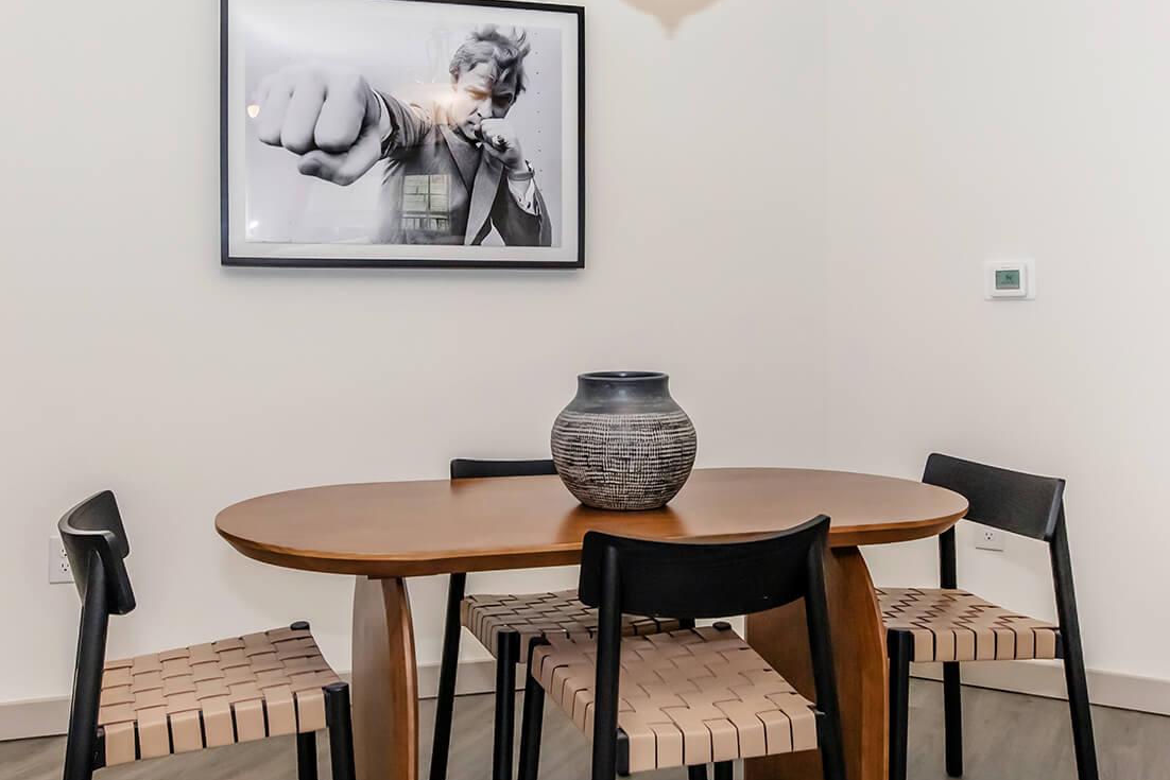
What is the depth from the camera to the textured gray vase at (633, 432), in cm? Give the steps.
Edges: (550, 442), (697, 442)
True span across the view ≈ 27.0 cm
Span in the image = 697 − 550 = 147 px
Focal length ≈ 1240 px
Distance from the camera = focal length × true span / span in the image = 1240 × 27.0 / 147 = 227.8 cm
